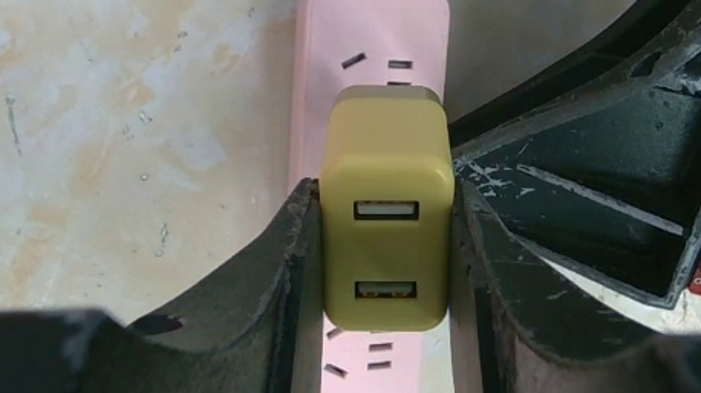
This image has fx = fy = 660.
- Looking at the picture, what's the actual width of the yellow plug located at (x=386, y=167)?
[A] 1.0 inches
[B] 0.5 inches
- A
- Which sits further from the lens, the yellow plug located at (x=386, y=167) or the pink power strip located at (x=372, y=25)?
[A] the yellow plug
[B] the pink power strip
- B
